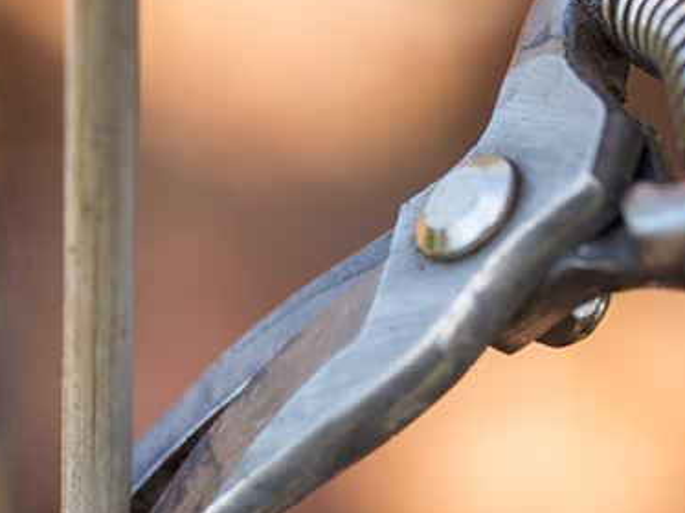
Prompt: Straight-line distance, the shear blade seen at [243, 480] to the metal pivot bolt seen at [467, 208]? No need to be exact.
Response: 0.04 m

